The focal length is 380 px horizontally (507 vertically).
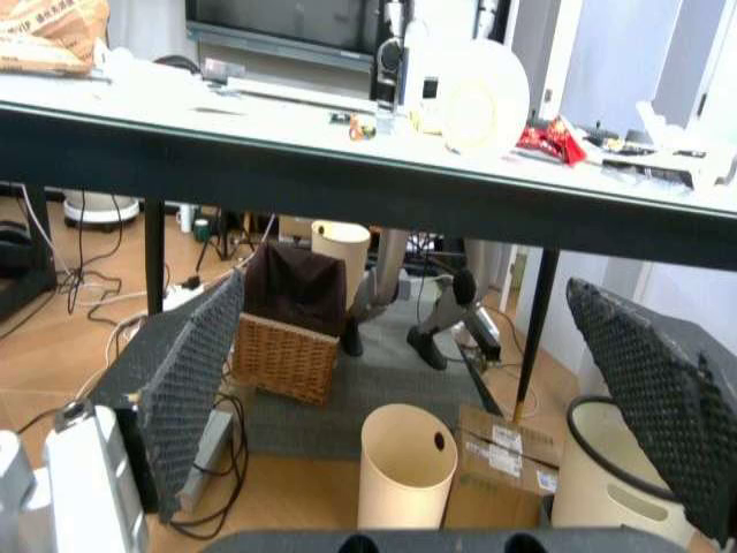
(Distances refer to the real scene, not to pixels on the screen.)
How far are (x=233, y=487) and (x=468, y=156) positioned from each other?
0.95 meters

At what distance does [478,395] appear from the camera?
1.31 metres

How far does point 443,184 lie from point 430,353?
1191 mm

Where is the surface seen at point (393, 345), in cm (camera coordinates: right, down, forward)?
(11.7, 19.9, 150.6)

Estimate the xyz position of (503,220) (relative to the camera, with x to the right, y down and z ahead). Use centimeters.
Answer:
(12.1, -3.8, 32.3)

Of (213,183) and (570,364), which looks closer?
(213,183)

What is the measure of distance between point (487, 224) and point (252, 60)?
2.52 meters

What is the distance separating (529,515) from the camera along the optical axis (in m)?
0.88

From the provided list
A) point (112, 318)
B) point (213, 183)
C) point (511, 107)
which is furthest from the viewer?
point (112, 318)

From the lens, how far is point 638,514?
0.59m

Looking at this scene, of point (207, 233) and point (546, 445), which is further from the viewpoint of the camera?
point (207, 233)

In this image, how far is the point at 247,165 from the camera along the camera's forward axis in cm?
28.6

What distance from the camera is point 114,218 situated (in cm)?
223.1

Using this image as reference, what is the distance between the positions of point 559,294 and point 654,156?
1.40m

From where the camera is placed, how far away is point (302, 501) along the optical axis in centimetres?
101.6

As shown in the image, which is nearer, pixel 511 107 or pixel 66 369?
pixel 511 107

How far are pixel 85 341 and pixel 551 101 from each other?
2.23 metres

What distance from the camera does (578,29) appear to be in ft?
5.26

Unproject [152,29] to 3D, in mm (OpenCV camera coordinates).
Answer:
(-1358, -1201, 2373)

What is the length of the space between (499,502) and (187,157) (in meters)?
0.90

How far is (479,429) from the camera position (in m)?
1.01

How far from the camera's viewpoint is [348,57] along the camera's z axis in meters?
2.39

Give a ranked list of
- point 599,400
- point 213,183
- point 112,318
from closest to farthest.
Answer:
point 213,183
point 599,400
point 112,318
